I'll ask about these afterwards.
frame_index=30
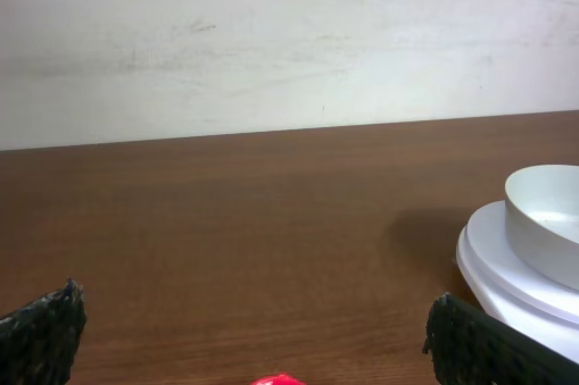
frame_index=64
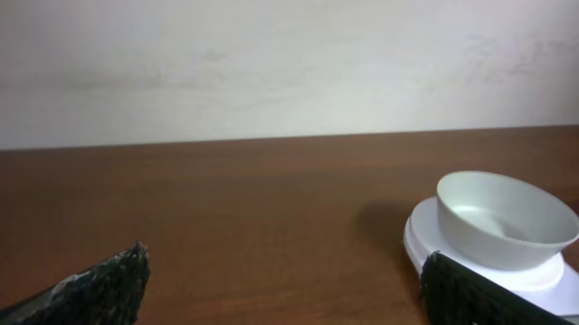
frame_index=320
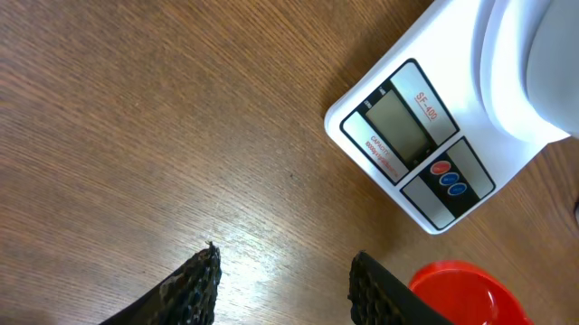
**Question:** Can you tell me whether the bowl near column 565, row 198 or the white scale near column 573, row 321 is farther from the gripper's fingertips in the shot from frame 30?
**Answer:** bowl

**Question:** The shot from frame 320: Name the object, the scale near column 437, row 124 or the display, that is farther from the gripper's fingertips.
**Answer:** scale

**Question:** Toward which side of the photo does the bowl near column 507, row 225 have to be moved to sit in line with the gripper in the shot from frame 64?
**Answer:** left

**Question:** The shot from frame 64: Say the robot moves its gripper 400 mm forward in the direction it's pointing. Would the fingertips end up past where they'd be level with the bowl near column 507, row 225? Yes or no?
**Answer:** yes

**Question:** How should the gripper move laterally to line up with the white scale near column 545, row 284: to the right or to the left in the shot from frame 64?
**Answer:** right

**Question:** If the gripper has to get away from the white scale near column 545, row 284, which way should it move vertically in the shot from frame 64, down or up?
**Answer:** up

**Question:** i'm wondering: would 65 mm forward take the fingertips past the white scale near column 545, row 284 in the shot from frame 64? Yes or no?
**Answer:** no

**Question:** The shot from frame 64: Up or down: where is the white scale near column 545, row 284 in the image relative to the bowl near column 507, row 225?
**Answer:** down

